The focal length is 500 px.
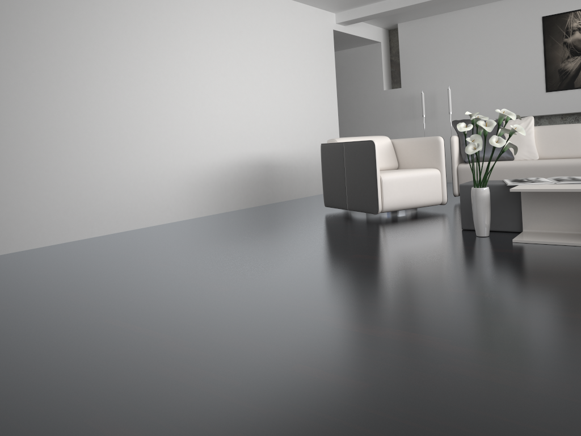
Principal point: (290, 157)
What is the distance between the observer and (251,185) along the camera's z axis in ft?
18.4

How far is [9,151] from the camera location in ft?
11.9

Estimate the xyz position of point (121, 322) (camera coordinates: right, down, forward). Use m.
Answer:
(-0.66, 0.64, 1.94)

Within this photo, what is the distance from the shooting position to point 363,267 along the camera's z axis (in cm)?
256

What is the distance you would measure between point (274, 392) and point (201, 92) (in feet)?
13.4

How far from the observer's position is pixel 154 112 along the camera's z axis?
15.2ft

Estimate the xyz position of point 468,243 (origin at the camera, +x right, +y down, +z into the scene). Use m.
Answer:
(1.07, 0.51, 2.99)

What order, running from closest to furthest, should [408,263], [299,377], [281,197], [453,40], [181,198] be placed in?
1. [299,377]
2. [408,263]
3. [181,198]
4. [281,197]
5. [453,40]

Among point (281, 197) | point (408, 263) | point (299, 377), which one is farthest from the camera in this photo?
point (281, 197)

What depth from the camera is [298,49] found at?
6373 mm

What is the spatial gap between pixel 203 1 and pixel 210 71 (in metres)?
0.72

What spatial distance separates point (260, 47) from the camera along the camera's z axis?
19.1ft

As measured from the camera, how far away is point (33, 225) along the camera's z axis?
3749 mm

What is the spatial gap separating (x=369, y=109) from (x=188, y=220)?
4419 mm

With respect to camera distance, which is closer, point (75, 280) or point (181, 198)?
point (75, 280)

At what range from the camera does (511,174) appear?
464cm

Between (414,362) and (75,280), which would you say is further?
(75,280)

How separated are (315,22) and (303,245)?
13.8ft

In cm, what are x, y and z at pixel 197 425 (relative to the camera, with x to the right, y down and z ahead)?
(-22, 62, 116)

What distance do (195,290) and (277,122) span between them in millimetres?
3830

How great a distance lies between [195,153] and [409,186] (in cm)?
213

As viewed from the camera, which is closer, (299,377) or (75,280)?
(299,377)

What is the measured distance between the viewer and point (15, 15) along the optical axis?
370cm
